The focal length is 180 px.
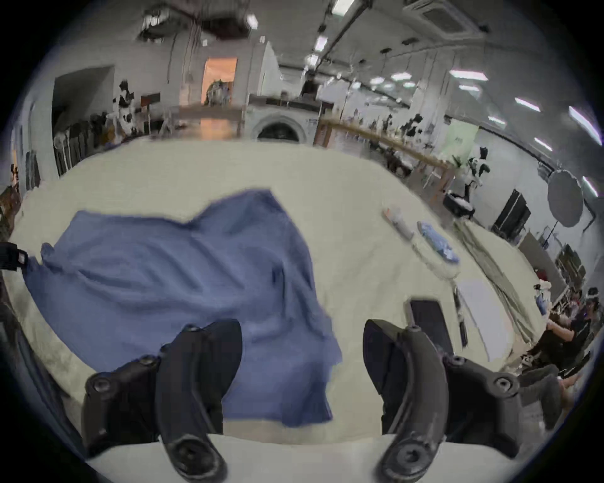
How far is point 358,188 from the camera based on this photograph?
59.1cm

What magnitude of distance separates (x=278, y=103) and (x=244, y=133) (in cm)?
37.5

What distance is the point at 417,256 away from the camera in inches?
14.24

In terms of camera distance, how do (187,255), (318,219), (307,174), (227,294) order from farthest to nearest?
(307,174) > (318,219) > (187,255) > (227,294)

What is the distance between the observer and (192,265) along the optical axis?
0.802ft

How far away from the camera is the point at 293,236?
0.314 metres

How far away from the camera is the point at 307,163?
0.689 metres

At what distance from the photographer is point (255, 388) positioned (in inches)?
5.66

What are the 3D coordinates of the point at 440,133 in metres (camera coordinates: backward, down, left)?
(-4.149, -3.696, -4.734)

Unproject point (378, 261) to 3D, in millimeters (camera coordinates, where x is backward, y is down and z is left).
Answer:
(-324, 39, -148)

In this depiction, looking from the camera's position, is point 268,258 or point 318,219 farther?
point 318,219

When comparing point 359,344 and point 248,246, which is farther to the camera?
point 248,246

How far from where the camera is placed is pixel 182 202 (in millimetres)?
352

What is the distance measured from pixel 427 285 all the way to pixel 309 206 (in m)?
0.318

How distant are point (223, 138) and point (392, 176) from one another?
1.447m

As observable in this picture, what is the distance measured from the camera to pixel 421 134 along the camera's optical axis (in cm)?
297.1

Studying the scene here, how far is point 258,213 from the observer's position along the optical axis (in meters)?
0.342

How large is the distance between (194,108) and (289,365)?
184.0 centimetres

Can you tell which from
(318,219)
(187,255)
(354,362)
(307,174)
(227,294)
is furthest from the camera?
(307,174)

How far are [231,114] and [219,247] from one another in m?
1.538

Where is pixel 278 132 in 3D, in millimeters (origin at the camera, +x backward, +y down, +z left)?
(-1310, -913, 192)

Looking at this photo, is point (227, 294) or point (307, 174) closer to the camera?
point (227, 294)

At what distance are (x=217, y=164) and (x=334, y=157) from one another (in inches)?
23.79
